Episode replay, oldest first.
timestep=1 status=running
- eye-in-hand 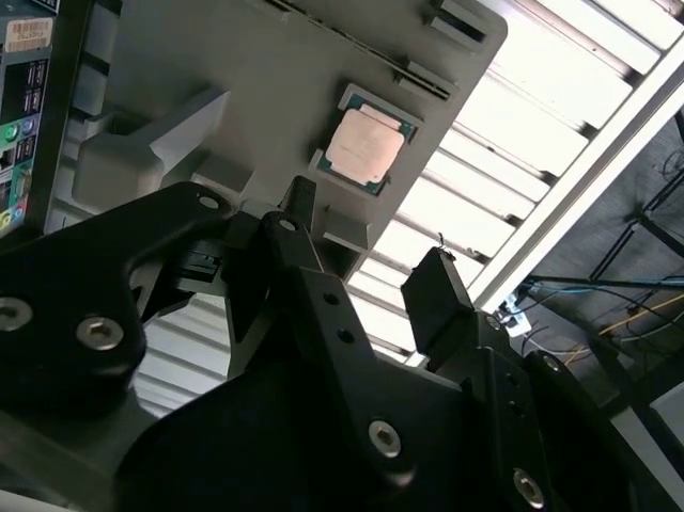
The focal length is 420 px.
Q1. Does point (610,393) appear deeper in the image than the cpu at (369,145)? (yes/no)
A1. yes

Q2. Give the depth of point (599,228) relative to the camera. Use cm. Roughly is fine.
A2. 123 cm

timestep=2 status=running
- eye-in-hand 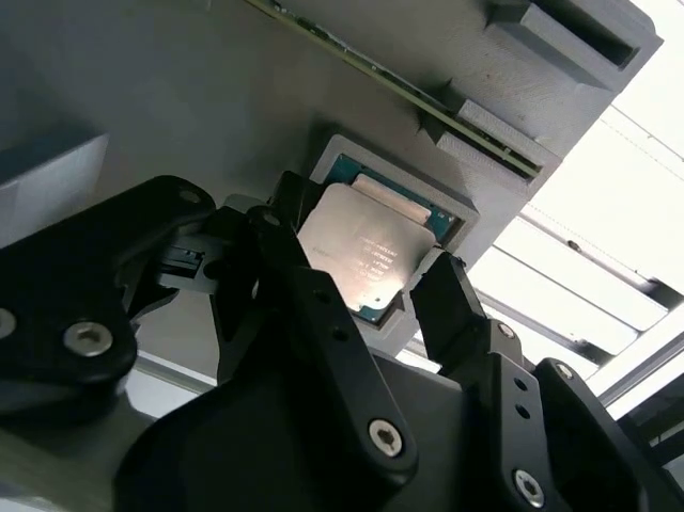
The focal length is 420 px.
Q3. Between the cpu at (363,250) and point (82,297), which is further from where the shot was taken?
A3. the cpu at (363,250)

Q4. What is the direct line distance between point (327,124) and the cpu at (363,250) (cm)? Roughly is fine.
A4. 4 cm

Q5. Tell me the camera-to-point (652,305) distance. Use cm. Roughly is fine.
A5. 18 cm

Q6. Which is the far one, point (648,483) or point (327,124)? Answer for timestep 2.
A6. point (327,124)

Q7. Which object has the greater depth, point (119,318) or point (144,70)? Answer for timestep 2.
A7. point (144,70)

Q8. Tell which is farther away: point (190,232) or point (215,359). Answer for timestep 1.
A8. point (215,359)

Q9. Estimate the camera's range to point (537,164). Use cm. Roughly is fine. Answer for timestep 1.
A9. 30 cm

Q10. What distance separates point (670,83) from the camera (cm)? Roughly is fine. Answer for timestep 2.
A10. 14 cm

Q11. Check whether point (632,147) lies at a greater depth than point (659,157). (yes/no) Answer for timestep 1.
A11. no

